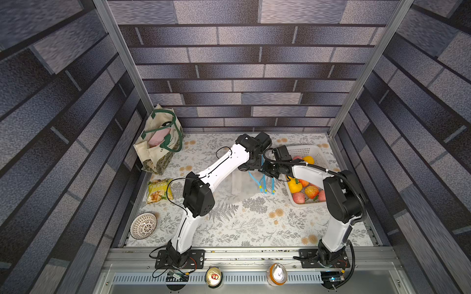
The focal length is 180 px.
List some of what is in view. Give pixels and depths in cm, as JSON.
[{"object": "canvas tote bag green handles", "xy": [162, 138], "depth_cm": 92.1}, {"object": "white round strainer bowl", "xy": [143, 225], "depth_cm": 83.1}, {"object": "orange clear bottle", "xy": [277, 275], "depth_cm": 62.5}]
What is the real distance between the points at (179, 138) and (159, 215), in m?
0.441
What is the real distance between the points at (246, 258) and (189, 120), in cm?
87.1
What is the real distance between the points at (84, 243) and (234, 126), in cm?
95.0
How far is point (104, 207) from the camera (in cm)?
74.4
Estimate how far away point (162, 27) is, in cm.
78.4
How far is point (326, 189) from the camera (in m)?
0.528
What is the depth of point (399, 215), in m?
0.748
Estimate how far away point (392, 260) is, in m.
0.769
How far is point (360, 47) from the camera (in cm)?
85.4
